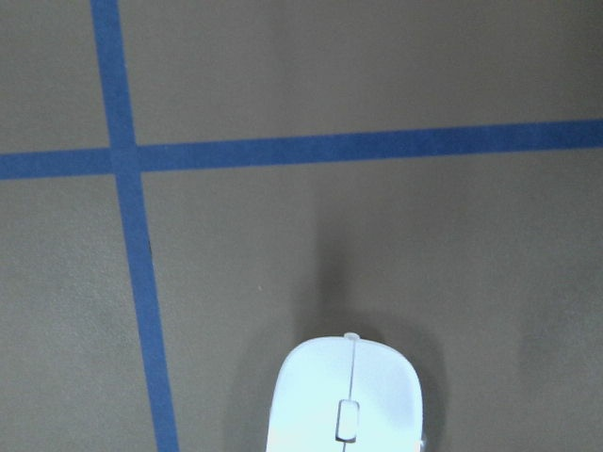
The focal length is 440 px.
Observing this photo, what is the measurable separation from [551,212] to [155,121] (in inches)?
5.98

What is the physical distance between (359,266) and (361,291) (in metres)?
0.010

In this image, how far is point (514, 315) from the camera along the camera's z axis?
0.175m

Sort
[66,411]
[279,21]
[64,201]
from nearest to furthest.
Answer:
[279,21] < [64,201] < [66,411]

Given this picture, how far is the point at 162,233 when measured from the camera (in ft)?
0.572

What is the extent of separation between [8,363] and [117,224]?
0.285 feet

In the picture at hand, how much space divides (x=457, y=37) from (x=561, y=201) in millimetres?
71

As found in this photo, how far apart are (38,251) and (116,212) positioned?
0.039 meters

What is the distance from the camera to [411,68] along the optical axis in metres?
0.154

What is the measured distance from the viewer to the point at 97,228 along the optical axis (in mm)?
175

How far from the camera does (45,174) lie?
0.560 ft

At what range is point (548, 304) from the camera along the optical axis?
0.172 meters

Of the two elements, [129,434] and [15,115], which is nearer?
[15,115]

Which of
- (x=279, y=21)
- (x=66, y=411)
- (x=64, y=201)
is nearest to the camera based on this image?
(x=279, y=21)

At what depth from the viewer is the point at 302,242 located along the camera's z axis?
0.566 feet

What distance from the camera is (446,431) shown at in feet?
0.622

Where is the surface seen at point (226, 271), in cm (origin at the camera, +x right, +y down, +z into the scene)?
(-3.0, 1.8, 17.7)

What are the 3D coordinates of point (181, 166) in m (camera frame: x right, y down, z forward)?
(-0.046, -0.024, 0.167)

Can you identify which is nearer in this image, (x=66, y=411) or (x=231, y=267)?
(x=231, y=267)

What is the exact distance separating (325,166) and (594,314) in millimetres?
121

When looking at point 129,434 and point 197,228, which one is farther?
point 129,434

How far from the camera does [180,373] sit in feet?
0.626

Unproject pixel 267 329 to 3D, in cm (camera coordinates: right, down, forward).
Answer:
(-1.4, 4.2, 18.3)
